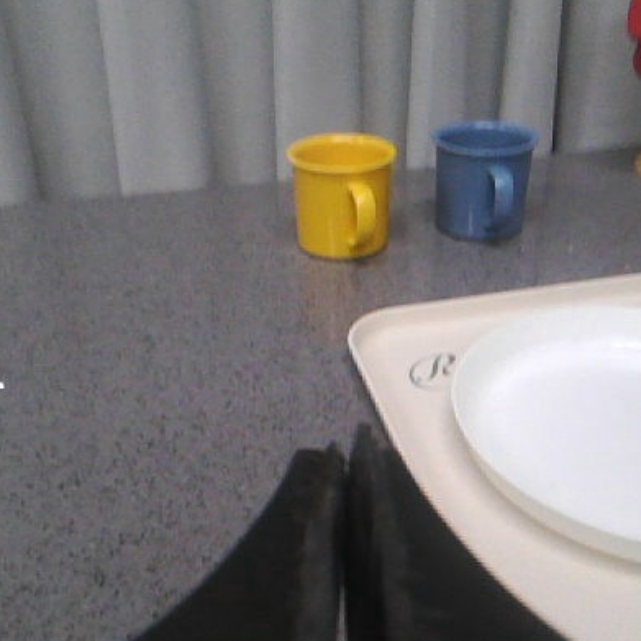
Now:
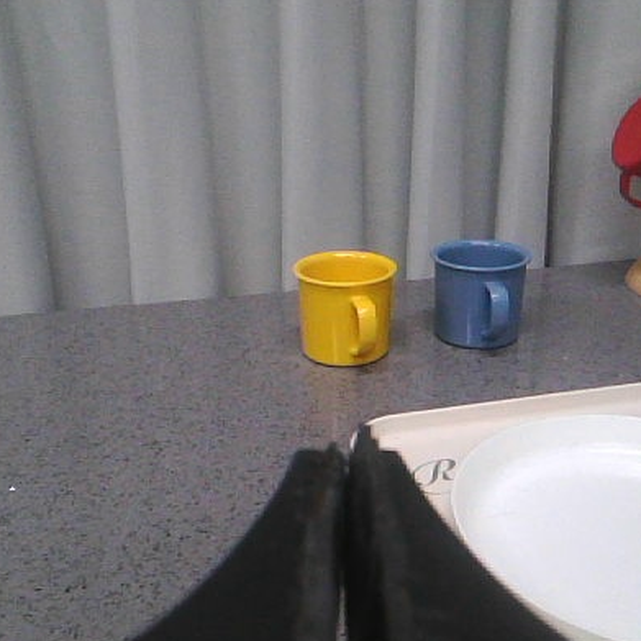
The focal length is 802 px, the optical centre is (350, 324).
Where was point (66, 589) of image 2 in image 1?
[59, 486]
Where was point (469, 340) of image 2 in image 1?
[471, 231]
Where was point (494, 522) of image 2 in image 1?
[494, 417]
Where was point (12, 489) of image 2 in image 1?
[1, 385]
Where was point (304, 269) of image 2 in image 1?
[298, 154]
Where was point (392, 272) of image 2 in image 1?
[391, 158]
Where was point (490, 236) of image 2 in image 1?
[495, 117]
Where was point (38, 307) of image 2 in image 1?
[22, 198]
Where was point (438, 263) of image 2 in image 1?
[440, 148]
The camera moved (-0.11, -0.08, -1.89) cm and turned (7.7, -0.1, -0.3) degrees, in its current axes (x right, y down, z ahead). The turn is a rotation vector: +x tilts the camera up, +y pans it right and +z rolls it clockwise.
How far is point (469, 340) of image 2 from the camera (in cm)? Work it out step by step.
Same point in image 1: (471, 231)
Lens distortion: small
With the camera's turn undone = (471, 231) rotated by (-7.7, 0.1, 0.3) degrees = (472, 340)
Shift in x = 472 − 469 = 3 px, too small to triangulate
Depth by eye ≈ 62.3 cm
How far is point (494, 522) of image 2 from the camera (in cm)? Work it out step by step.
Same point in image 1: (494, 417)
Lens distortion: small
With the camera's turn undone = (494, 417) rotated by (-7.7, 0.1, 0.3) degrees = (498, 529)
Shift in y = 529 − 522 = 7 px, too small to triangulate
Depth by eye ≈ 41.4 cm
